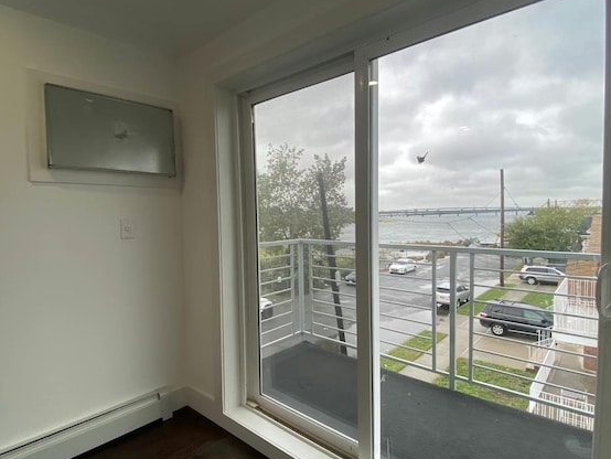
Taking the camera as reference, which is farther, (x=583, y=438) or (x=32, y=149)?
(x=32, y=149)

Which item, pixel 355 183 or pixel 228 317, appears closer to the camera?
pixel 355 183

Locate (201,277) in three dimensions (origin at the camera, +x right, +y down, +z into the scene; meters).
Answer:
(-0.66, 0.30, 2.13)

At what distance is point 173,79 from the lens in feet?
7.09

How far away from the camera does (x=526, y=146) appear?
117 centimetres

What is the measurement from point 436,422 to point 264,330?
1031mm

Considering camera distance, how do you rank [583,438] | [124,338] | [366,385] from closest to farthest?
1. [583,438]
2. [366,385]
3. [124,338]

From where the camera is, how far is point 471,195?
1303mm

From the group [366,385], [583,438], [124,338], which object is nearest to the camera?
[583,438]

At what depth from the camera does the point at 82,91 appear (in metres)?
1.73

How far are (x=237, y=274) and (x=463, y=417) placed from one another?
136 cm

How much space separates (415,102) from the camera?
4.63 ft

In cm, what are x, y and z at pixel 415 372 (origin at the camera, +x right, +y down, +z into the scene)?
(53, 69, 168)

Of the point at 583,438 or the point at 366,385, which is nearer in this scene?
the point at 583,438

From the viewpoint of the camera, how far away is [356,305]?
1535mm

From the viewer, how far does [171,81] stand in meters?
2.15

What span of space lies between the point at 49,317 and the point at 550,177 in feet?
7.34

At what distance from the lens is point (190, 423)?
2.05 metres

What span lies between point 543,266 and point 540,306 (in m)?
0.17

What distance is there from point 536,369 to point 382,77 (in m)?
1.27

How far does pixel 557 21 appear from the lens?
1.10m

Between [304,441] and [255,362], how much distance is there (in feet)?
1.75

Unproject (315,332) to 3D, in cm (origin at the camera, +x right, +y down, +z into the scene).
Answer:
(6, 58, 192)
